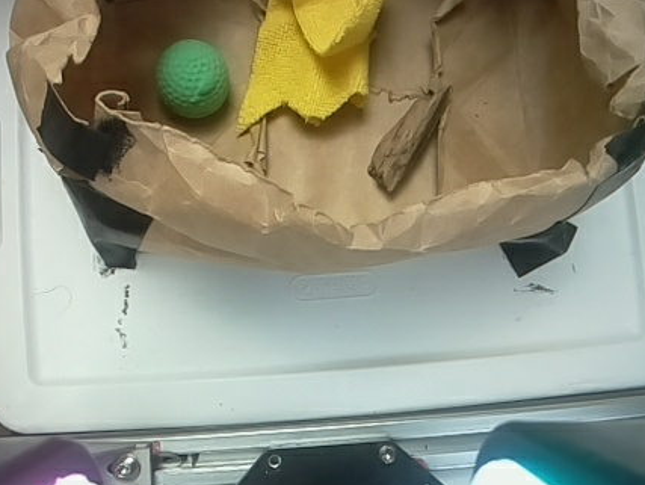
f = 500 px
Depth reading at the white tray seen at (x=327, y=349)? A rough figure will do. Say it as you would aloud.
Twenty-eight centimetres.
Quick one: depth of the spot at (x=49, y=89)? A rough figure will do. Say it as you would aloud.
Sixteen centimetres.
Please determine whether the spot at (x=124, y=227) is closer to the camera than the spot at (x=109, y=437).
Yep.
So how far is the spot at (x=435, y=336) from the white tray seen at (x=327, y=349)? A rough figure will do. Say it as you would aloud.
Six centimetres.
